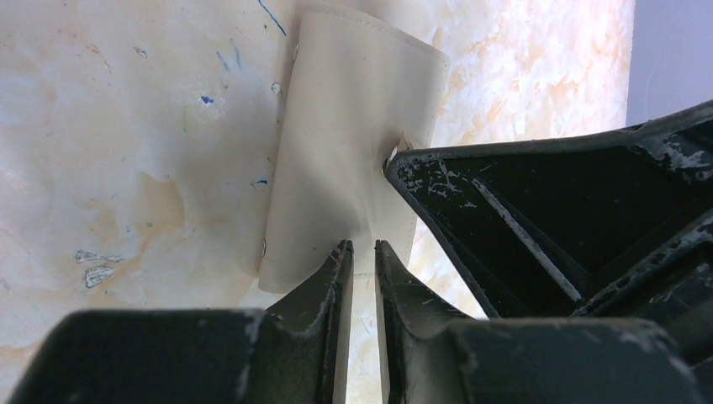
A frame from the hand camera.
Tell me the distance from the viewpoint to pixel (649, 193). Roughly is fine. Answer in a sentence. Pixel (649, 193) has a depth from the camera of 9 cm.
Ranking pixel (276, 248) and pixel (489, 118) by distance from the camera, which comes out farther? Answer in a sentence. Of pixel (276, 248) and pixel (489, 118), the camera is farther from pixel (489, 118).
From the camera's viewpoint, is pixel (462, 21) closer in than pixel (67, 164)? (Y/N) N.
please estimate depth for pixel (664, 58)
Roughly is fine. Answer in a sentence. Along the camera's viewing axis, pixel (664, 58) is 38 cm out.
